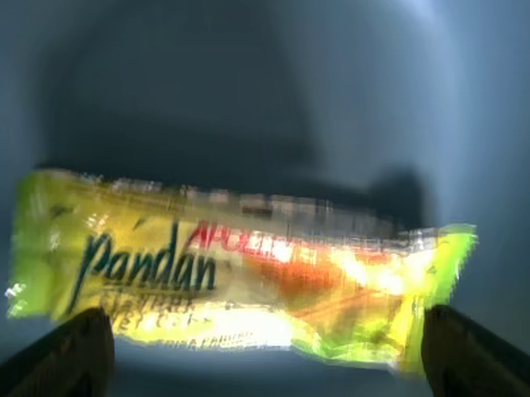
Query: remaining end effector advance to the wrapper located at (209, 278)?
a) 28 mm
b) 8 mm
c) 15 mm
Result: a
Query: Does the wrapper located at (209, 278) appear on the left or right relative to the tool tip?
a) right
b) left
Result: b
